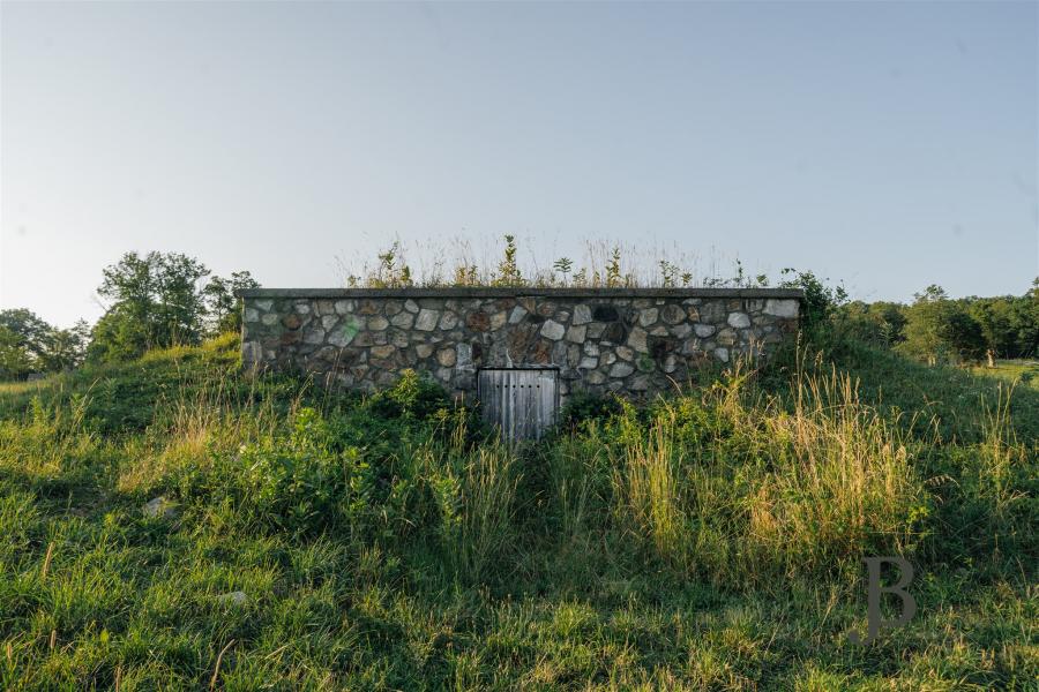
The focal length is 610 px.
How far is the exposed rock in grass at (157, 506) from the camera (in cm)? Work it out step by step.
Endpoints: (142, 508), (176, 505)
True size ≈ 26.5 cm
Size in the image = √((176 − 142)² + (508 − 505)²) = 34 px
Depth = focal length × true size ÷ size in the image = 610 × 26.5 ÷ 34 = 475.4 cm
